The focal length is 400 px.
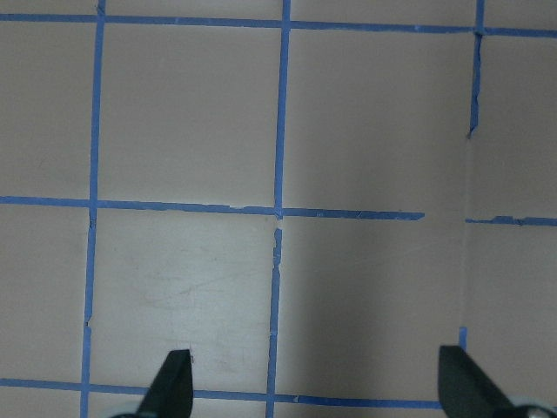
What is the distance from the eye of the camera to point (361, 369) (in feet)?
1.684

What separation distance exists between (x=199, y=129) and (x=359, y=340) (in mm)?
338

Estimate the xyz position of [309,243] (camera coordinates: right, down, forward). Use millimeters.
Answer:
(36, 42, 515)

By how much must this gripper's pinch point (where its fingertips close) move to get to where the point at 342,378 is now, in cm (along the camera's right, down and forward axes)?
(6.6, 15.6, 35.4)

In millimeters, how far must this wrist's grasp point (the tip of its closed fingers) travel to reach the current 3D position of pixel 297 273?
356

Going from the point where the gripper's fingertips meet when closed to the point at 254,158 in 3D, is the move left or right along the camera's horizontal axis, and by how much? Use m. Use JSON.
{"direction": "left", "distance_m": 0.046}

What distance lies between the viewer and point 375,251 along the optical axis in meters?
0.513

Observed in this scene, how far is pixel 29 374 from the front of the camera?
0.523m

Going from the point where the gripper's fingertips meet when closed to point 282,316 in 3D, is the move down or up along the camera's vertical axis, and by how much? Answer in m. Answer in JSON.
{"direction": "down", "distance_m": 0.078}

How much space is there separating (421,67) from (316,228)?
24.4 centimetres

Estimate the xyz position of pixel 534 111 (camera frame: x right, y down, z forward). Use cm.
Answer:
(32.1, -12.6, 50.8)

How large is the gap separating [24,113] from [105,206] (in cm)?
16.1

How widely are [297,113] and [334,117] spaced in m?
0.048

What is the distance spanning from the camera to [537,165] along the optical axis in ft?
1.668

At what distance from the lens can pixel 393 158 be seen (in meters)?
0.513

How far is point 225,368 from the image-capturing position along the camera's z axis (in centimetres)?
51.7

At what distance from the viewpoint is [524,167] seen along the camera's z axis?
0.509 meters

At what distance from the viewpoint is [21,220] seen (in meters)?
0.523

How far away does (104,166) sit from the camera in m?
0.521

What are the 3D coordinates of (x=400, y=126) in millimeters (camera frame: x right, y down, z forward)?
(152, -107, 513)

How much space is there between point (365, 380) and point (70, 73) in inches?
21.55

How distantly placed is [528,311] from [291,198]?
333 mm
